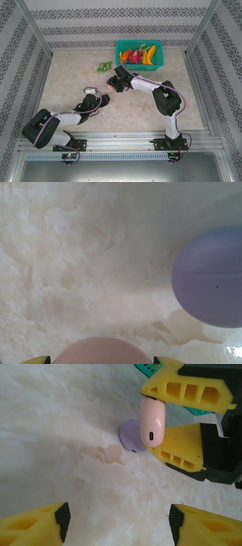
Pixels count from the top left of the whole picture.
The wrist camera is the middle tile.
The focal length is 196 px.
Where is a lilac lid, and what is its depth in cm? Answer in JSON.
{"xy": [218, 276], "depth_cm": 8.7}
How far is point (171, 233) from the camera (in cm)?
11.4
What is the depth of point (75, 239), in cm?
16.7
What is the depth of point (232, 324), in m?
0.091
